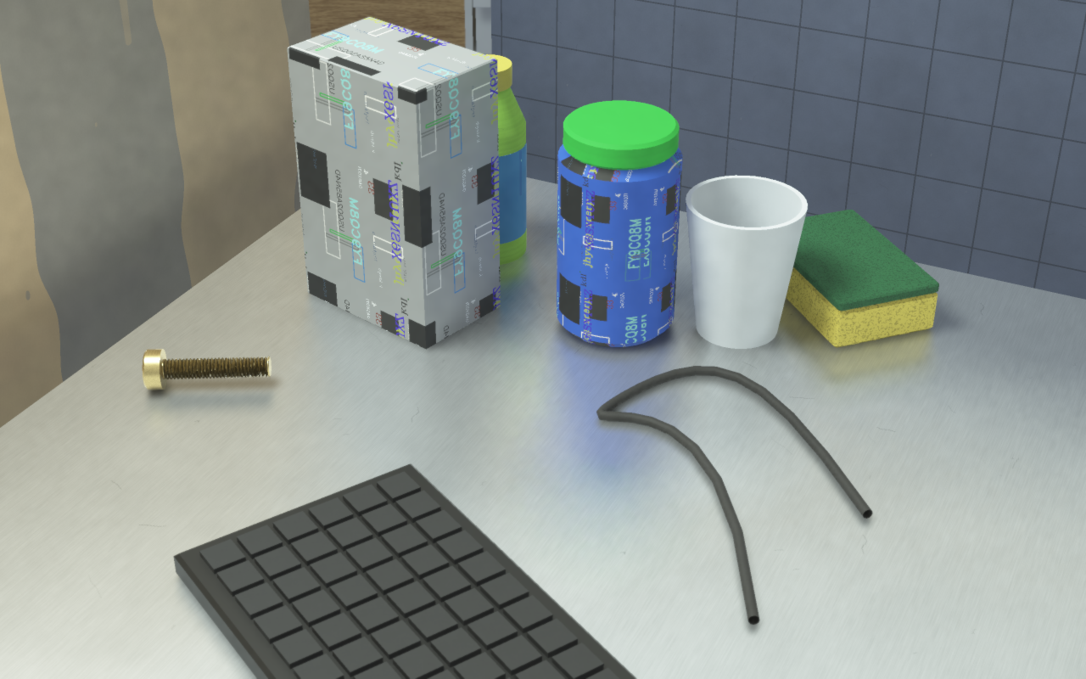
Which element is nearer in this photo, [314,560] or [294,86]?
[314,560]

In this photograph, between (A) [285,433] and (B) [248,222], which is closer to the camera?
(A) [285,433]

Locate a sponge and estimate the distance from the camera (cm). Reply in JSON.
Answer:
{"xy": [858, 282], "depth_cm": 93.6}

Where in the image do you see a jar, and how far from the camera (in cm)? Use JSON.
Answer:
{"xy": [618, 222], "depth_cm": 88.3}

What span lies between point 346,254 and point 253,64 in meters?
0.235

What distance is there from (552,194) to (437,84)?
0.258 meters

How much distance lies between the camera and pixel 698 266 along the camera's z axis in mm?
914

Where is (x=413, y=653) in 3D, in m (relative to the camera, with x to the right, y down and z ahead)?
(-0.056, 0.136, 0.687)

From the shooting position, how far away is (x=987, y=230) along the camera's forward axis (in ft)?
3.928

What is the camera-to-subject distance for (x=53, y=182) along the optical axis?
3.119ft

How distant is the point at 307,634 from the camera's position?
2.286ft

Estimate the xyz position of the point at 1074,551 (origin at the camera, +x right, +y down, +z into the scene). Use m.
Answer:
(0.259, 0.103, 0.774)

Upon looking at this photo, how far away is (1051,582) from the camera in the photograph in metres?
0.754

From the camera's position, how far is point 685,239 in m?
1.047

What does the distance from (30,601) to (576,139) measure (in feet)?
1.216

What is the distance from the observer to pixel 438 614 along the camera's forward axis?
0.708 m

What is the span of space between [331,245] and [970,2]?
0.495 meters

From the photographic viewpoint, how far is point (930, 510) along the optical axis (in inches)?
31.54
